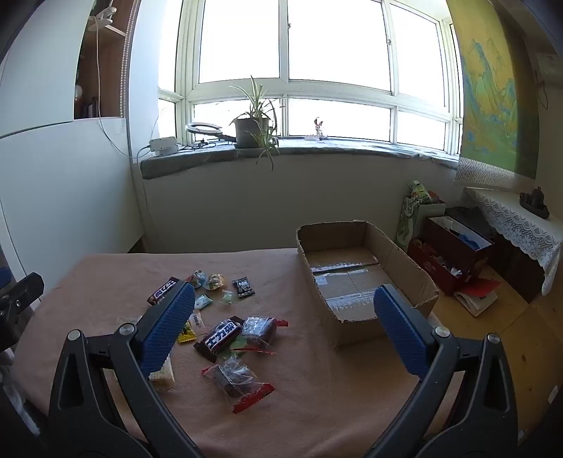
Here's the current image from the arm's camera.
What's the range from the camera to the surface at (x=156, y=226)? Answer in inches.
32.4 inches.
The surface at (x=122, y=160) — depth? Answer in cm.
65.5 centimeters.
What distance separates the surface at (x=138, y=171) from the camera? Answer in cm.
72.8 centimeters.
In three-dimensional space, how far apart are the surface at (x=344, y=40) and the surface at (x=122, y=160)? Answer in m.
1.699 meters.
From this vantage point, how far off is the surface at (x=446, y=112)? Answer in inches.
55.2 inches.
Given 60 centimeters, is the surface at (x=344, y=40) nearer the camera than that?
No.
